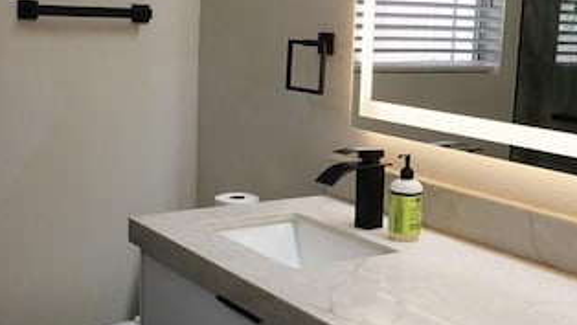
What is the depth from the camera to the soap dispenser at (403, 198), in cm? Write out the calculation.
Edge pixels: (407, 154), (403, 241)
Physical size across the line of sight ≈ 18.3 cm
Size in the image = √((407 − 403)² + (241 − 154)²) = 87 px
Focal length ≈ 890 px
Depth = focal length × physical size / size in the image = 890 × 18.3 / 87 = 187.2 cm
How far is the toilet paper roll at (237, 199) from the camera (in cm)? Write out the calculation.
Edge pixels: (214, 199), (260, 199)
Physical size across the line of sight ≈ 11.9 cm
Size in the image = 260 − 214 = 46 px
Depth = focal length × physical size / size in the image = 890 × 11.9 / 46 = 230.2 cm
